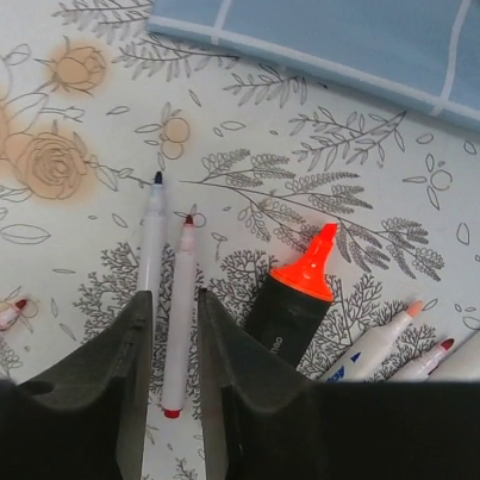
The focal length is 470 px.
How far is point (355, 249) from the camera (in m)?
0.189
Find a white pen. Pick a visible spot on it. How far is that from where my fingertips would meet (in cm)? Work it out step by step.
Where the fingertips would meet: at (174, 301), depth ≈ 14.9 cm
White pen: at (185, 268), depth ≈ 18.8 cm
Ahead = object depth − fingertip depth = 18.8 − 14.9 = 3.9 cm
Right of the fingertips ≈ 0.4 cm
Down from the fingertips ≈ -0.8 cm
Total distance = √(ahead² + right² + down²) = √(3.9² + 0.4² + (-0.8)²) = 4.0 cm
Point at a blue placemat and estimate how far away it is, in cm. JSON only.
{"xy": [447, 33], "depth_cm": 16.6}
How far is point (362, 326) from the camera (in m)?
0.195
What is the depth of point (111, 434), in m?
0.075
